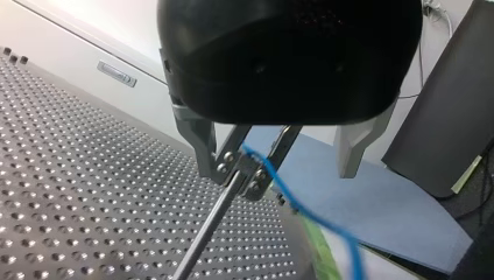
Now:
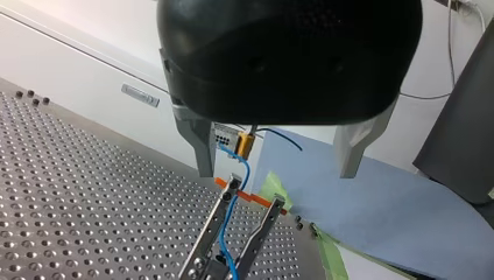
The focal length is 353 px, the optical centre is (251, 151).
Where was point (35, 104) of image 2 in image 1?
[13, 60]
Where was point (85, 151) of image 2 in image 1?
[69, 108]
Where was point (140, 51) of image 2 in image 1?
[117, 31]
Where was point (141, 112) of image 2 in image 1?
[116, 92]
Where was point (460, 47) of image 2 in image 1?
[429, 50]
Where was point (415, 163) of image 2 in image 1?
[384, 160]
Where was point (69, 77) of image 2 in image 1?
[41, 50]
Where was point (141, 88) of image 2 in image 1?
[118, 66]
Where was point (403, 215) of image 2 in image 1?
[375, 202]
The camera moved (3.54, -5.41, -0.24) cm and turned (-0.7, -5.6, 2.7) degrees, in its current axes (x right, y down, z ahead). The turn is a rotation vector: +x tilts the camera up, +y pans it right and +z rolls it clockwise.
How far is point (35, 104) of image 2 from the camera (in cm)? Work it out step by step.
Same point in image 1: (13, 60)
Lens distortion: small
Without the rotation = (13, 60) rotated by (0.7, 5.6, -2.7) degrees = (56, 71)
Disparity in y = 71 - 104 = -33 px
Pixels from centre = 71 - 151 = -80 px
Depth = (focal length * move down - pixels from centre * move ahead) / disparity = (353 * (-5.41) - (-80) * (-0.24)) / (-33) = (-1909.73 - 19.2) / (-33) = -1928.93 / (-33) = 58.5 cm
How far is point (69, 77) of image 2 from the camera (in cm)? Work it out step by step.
Same point in image 1: (41, 50)
Lens distortion: small
Without the rotation = (41, 50) rotated by (0.7, 5.6, -2.7) degrees = (80, 59)
Disparity in y = 59 - 77 = -18 px
Pixels from centre = 59 - 151 = -92 px
Depth = (focal length * move down - pixels from centre * move ahead) / disparity = (353 * (-5.41) - (-92) * (-0.24)) / (-18) = (-1909.73 - 22.08) / (-18) = -1931.81 / (-18) = 107.3 cm
